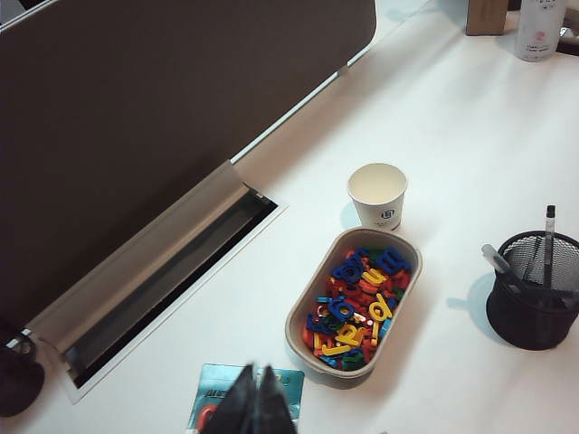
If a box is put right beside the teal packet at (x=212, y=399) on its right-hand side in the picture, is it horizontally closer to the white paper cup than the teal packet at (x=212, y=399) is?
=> Yes
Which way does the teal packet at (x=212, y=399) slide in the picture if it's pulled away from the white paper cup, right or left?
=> Left
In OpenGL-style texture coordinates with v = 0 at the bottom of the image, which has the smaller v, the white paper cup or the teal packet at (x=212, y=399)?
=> The teal packet
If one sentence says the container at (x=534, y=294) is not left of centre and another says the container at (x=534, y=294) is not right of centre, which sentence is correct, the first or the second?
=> The first
